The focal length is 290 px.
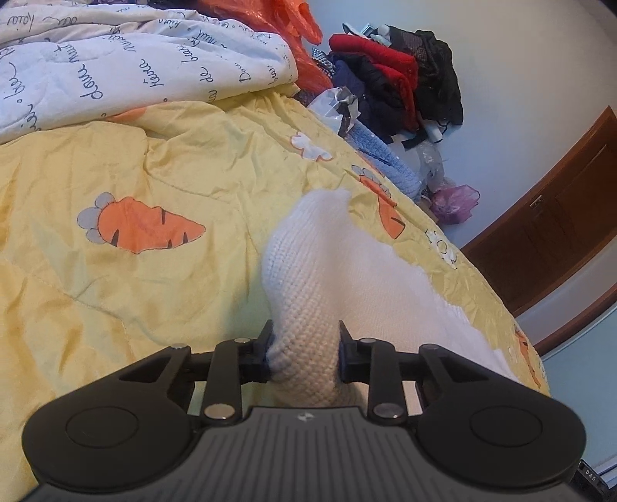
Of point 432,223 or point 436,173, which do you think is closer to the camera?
point 432,223

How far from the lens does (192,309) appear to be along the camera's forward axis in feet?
0.539

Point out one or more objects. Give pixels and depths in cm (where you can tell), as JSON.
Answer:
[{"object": "orange plastic bag", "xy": [304, 27], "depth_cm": 56.5}, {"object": "purple bag", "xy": [455, 200], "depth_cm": 173.9}, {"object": "brown wooden door", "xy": [555, 216]}, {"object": "white knitted garment", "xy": [309, 262]}, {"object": "yellow quilt", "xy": [115, 316], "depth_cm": 13.3}, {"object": "white blanket", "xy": [115, 66], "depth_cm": 19.0}]

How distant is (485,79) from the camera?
4.894 feet

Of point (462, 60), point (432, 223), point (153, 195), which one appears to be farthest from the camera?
point (462, 60)

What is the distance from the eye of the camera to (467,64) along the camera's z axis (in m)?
1.496

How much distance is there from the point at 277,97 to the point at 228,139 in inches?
8.00

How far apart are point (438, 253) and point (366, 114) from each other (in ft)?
3.543

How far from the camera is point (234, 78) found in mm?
307

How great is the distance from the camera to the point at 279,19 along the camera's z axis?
54.7 centimetres

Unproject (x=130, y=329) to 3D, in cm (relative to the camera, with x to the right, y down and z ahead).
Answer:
(-9.6, 4.0, 13.5)

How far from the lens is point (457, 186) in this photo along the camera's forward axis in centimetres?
173.3

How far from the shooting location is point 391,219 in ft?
1.369

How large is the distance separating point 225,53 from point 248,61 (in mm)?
36

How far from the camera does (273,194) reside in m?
0.271

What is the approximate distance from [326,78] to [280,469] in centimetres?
76.9

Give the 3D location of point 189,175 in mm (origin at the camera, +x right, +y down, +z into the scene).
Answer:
(-102, -72, 234)

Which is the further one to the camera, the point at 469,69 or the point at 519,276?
the point at 519,276
